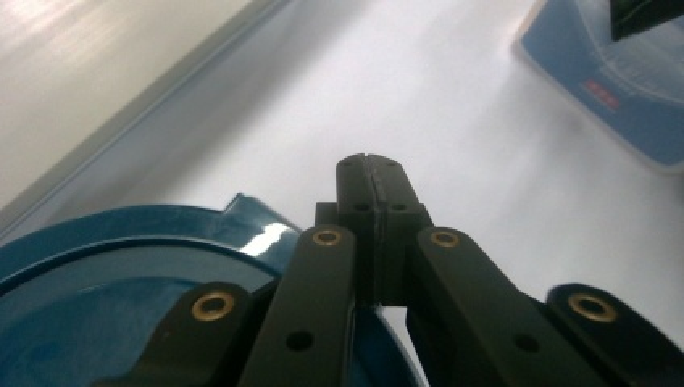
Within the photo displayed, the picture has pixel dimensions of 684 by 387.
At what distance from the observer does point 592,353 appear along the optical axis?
51mm

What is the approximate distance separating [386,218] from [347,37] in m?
0.159

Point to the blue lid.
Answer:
[120,274]

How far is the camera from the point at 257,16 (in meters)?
0.204

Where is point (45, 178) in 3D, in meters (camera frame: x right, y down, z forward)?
(-0.133, -0.007, 0.156)

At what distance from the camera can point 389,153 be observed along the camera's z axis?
0.184m

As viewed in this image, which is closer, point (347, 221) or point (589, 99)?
point (347, 221)

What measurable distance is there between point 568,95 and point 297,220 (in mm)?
170

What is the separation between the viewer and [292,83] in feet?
0.640

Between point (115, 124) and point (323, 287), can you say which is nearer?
point (323, 287)

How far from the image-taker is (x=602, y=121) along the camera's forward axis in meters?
0.194

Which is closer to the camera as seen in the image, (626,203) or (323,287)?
(323,287)

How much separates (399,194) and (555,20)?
0.159 meters

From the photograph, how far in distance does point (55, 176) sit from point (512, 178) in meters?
0.221

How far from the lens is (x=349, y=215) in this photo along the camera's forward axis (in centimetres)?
8.5

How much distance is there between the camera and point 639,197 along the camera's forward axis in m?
0.183

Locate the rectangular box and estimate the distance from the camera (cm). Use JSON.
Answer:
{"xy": [613, 89], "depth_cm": 17.8}

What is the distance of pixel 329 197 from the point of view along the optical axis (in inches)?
6.80

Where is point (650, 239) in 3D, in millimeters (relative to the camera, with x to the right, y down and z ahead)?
(157, 23, 176)
